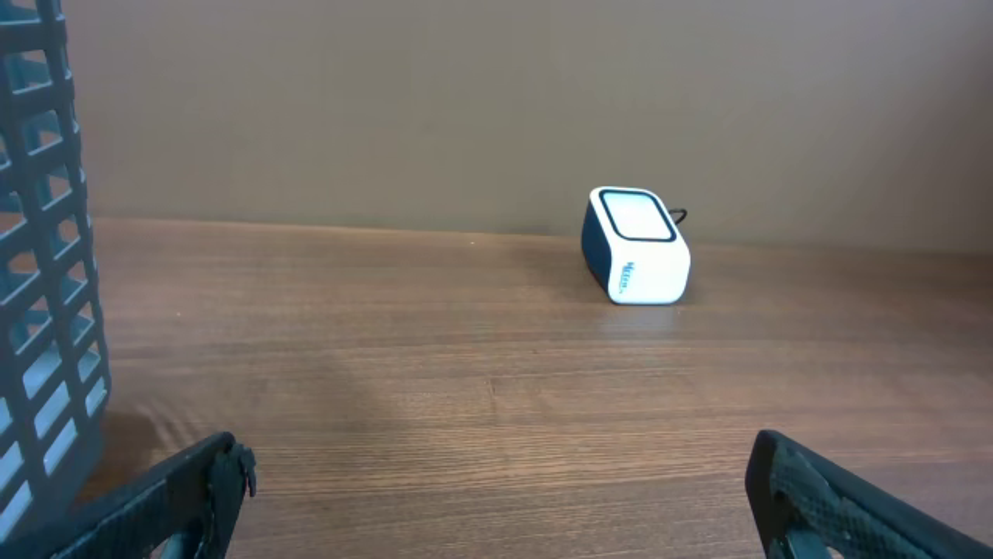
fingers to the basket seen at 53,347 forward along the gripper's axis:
4 inches.
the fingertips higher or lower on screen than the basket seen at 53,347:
Lower.
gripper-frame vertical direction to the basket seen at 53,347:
Down.
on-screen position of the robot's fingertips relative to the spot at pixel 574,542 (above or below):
Above.
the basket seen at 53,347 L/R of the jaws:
Left.
